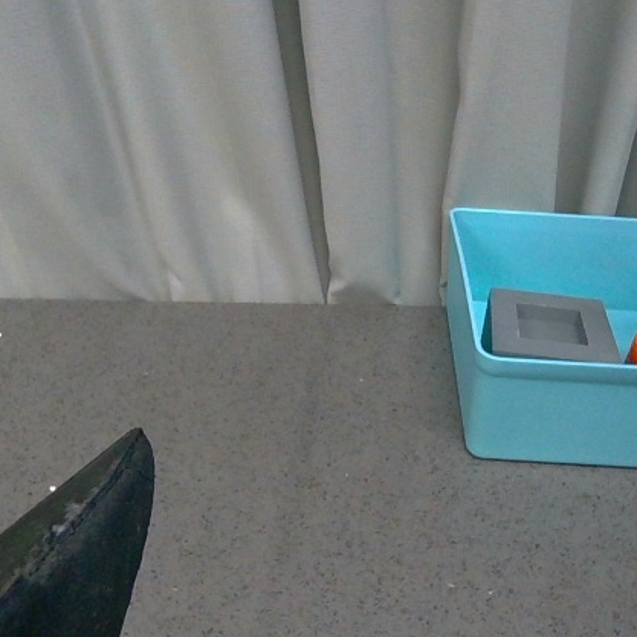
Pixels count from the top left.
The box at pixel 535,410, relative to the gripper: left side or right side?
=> Looks like right.
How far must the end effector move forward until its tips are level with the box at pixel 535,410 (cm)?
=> 25.7 cm ahead.
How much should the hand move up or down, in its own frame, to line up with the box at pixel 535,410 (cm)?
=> Move the gripper 18.9 cm down.
